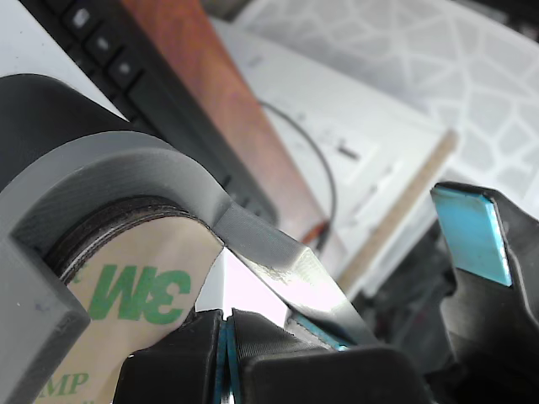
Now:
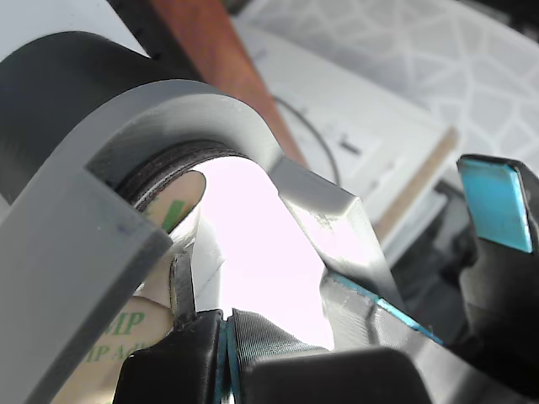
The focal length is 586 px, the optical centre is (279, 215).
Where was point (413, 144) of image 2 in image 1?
[411, 147]
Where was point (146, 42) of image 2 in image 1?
[129, 58]
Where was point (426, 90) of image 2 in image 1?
[424, 92]
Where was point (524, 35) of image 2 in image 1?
[522, 35]
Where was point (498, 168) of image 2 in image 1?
[472, 199]
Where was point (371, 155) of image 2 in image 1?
[369, 159]
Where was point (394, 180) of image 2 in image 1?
[393, 184]
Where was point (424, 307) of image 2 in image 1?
[428, 309]
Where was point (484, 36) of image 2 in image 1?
[481, 36]
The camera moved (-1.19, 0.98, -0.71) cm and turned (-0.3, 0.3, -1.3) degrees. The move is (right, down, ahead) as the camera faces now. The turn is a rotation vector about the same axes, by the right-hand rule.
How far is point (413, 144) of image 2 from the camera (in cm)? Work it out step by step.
In image 1: (411, 147)
Lens distortion: small
Corrected for the turn = (411, 147) rotated by (0.3, -0.3, 1.3) degrees = (409, 147)
Shift in x = 409 - 413 = -4 px, too small to triangulate
Estimated depth ~ 158.4 cm
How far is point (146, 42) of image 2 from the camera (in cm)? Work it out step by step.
In image 1: (129, 58)
Lens distortion: too large to triangulate
Estimated depth ~ 47.2 cm
